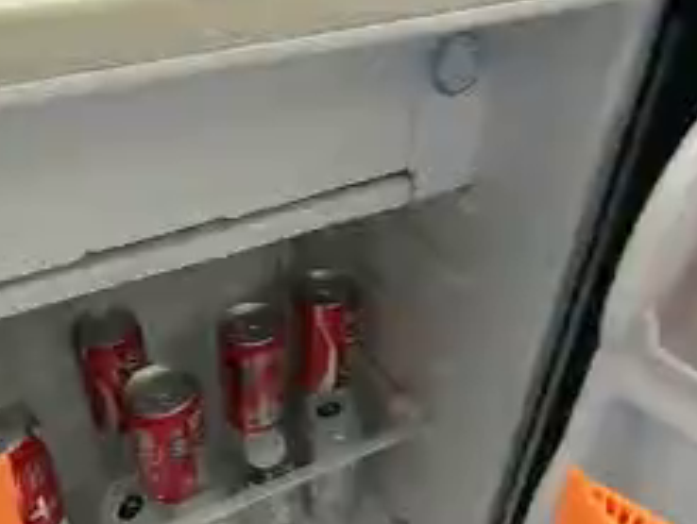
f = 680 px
The can is approximately 5.5cm in width.
Between the fridge and the can, the more distant from the lens is the can.
